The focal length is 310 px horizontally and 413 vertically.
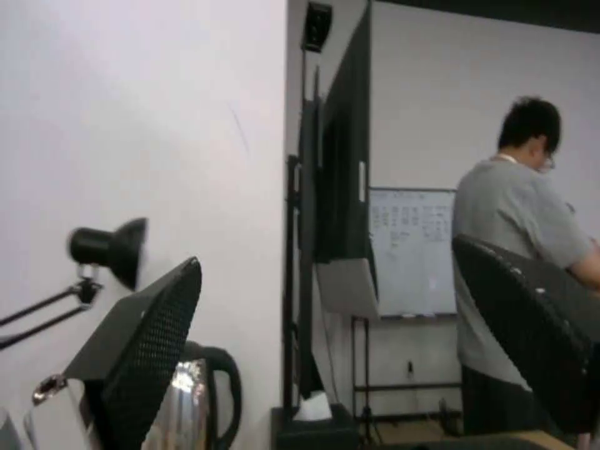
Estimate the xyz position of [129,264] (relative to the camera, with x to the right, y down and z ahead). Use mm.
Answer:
(-330, 53, 581)

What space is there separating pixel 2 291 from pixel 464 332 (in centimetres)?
150.1

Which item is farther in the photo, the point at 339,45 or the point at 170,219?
the point at 339,45

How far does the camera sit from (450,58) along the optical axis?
313.8cm

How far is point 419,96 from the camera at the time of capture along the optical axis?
3085 millimetres

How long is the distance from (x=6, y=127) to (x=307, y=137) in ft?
2.635

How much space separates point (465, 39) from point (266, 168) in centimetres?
324.8

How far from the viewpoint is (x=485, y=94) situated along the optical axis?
3.145 meters

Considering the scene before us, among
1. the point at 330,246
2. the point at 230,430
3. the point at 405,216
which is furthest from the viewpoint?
the point at 405,216

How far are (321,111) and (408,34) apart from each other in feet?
8.602

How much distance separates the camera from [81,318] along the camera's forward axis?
29.89 inches

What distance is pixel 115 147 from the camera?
2.604ft

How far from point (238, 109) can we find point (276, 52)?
0.169 meters

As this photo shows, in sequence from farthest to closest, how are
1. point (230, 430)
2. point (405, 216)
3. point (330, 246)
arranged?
point (405, 216) > point (330, 246) > point (230, 430)

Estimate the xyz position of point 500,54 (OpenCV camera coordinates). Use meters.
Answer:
(2.131, -1.378, 3.186)

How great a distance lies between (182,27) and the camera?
836mm

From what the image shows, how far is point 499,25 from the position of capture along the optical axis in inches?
125.72

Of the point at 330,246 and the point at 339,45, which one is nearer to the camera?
the point at 330,246

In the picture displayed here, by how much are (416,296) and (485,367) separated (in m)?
1.675

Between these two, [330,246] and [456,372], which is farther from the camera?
[456,372]

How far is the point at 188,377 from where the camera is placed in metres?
0.682

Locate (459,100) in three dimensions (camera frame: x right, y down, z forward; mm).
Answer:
(1644, -983, 3117)

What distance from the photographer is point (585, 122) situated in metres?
3.184
